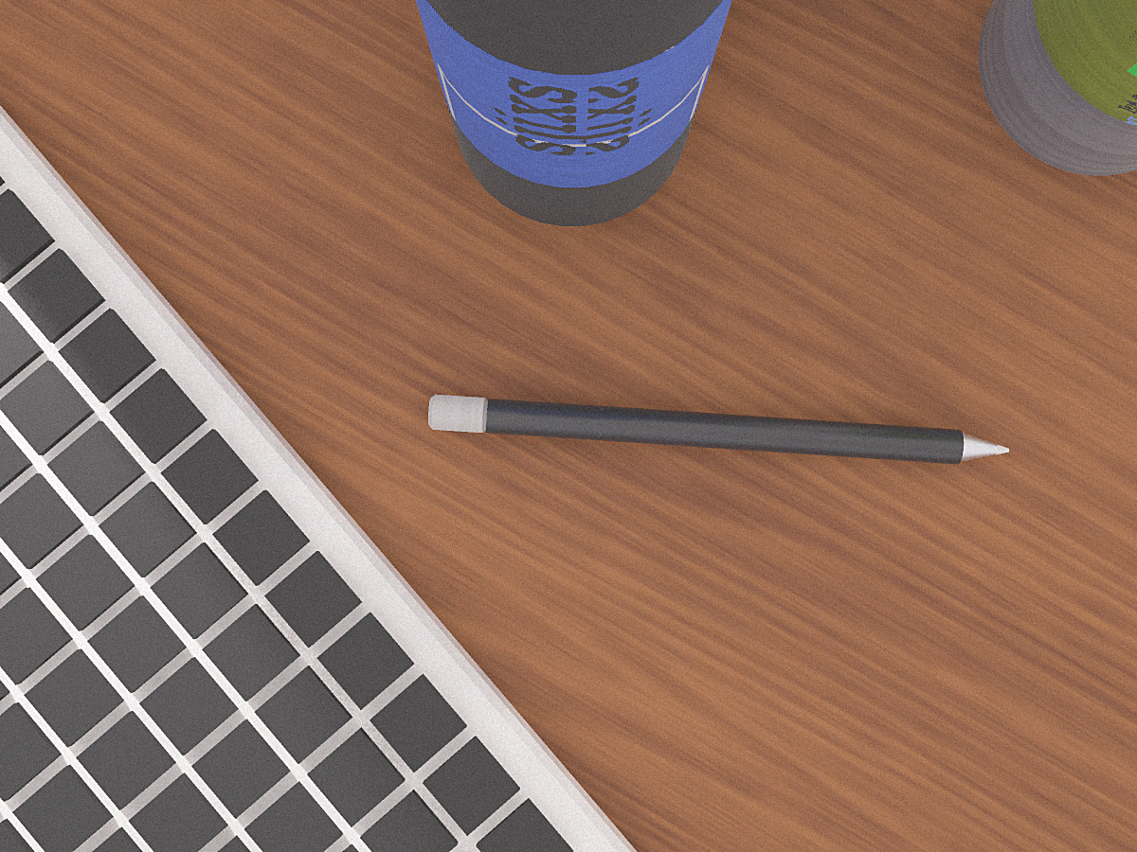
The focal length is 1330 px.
> Estimate how far from the lens the pen at (707,430) is.
Along the camera's viewing axis, the pen at (707,430) is 32.2 cm out.
> If you stretched a string from the spot at (181,267) straight to the pen at (707,430), how long would it be?
Measured point to point, the spot at (181,267) and the pen at (707,430) are 13.7 cm apart.
> Which of the spot at (485,90) and the spot at (578,404) is the camera farther from?
Comparing how far the spot at (485,90) and the spot at (578,404) are from the camera, the farther is the spot at (578,404).
> the depth at the spot at (371,378)?
In this image, the depth of the spot at (371,378) is roughly 33.1 cm.
> How far does the camera sit from the spot at (998,477)?
Seen from the camera, the spot at (998,477) lies at a depth of 33.0 cm.
> What's the distance between the spot at (334,600) and the spot at (485,90)?
The 3D distance between the spot at (334,600) and the spot at (485,90) comes to 12.9 cm.
